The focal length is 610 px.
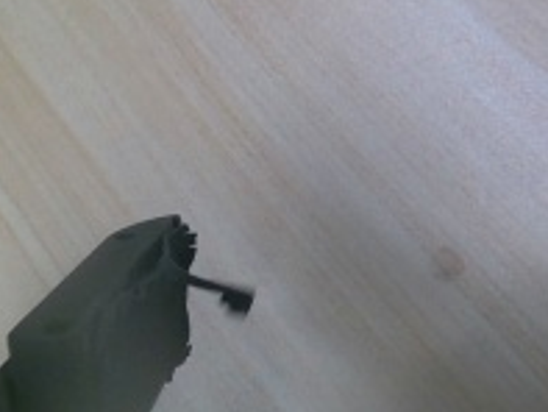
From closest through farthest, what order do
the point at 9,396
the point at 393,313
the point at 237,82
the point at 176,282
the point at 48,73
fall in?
the point at 9,396
the point at 176,282
the point at 393,313
the point at 237,82
the point at 48,73

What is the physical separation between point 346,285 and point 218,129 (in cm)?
4.5

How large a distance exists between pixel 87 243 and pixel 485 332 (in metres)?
0.090

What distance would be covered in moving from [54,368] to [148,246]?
2.4cm

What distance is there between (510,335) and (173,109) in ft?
0.285

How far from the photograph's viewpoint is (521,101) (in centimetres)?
11.1

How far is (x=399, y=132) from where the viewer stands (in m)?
0.119

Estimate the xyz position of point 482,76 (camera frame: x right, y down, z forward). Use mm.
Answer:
(41, -25, 115)

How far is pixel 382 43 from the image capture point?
4.88 inches

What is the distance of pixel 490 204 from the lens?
0.359ft

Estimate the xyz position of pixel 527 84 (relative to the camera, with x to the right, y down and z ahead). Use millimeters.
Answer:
(48, -23, 111)

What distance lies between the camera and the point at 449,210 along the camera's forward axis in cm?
11.2

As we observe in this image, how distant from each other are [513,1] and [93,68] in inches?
3.85

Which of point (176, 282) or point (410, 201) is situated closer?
point (176, 282)

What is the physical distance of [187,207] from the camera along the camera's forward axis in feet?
0.441

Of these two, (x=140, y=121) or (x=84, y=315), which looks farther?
(x=140, y=121)

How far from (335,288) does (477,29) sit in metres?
0.058

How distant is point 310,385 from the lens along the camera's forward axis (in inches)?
4.59

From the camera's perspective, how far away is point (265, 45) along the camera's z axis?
0.134m

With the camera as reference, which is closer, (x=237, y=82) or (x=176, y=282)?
(x=176, y=282)

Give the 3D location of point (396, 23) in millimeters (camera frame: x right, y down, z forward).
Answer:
(25, -38, 123)

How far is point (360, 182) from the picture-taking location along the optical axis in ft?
0.395

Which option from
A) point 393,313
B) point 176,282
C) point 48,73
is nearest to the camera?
point 176,282
